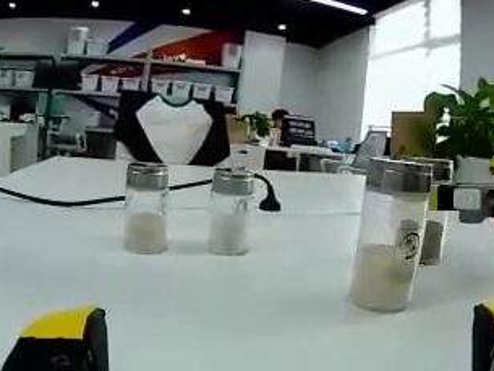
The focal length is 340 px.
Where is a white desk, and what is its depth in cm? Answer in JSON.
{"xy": [250, 342], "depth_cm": 19.4}
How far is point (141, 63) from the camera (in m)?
4.747
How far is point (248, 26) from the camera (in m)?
5.293
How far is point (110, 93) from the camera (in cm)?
451.9
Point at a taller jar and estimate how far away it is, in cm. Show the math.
Location: (391, 235)
Endpoints: (359, 229), (424, 239)
Size in pixels = sqrt((424 - 359)^2 + (239 - 229)^2) = 66 px
Real size ≈ 5.1 cm
Distance from the camera = focal length * real size / size in pixels = 340 * 5.1 / 66 = 26.3 cm
